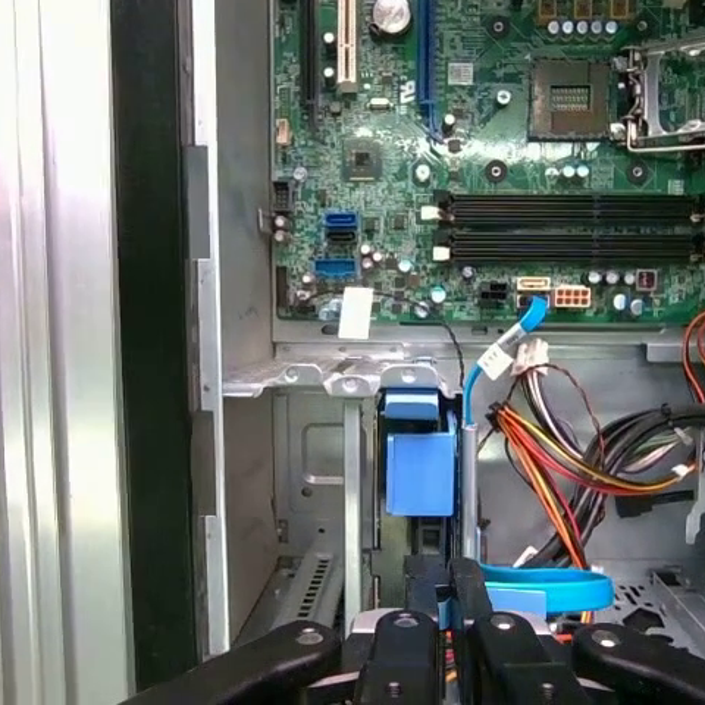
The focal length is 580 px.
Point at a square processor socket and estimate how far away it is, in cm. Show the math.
Pixel: (569, 88)
Opposite edges: (531, 99), (608, 102)
Apparent size = sqrt((608 - 531)^2 + (102 - 99)^2) = 77 px
Physical size ≈ 4.0 cm
Distance = focal length * physical size / apparent size = 580 * 4.0 / 77 = 30.1 cm
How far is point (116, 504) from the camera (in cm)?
35.2
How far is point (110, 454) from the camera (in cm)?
34.9
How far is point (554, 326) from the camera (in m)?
0.32
